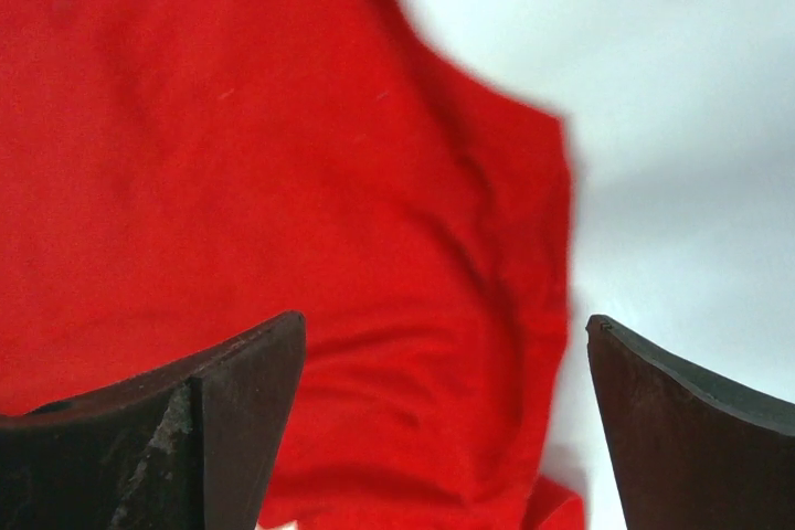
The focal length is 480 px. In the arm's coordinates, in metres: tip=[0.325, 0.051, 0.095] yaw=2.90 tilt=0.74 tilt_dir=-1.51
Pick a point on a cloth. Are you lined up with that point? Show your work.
Cloth: at (253, 165)
Going straight down, the gripper lands at: (498, 274)
Gap right in the picture ~ -0.128 m
Gap up in the picture ~ 0.052 m
Picture right, in the arm's axes = (cos(yaw), sin(yaw)) = (cos(2.90), sin(2.90)) = (-0.971, 0.239)
Picture up, in the arm's axes = (-sin(yaw), cos(yaw)) = (-0.239, -0.971)
Move = gap right * picture right + gap up * picture up = -0.128 * (-0.971, 0.239) + 0.052 * (-0.239, -0.971) = (0.112, -0.081) m
Target = tip + move = (0.325, 0.051) + (0.112, -0.081) = (0.437, -0.030) m
Distance to move = sqrt(0.112**2 + (-0.081)**2) = 0.138 m
Lined up (within 0.02 m)? 0.138 >= 0.02, so no
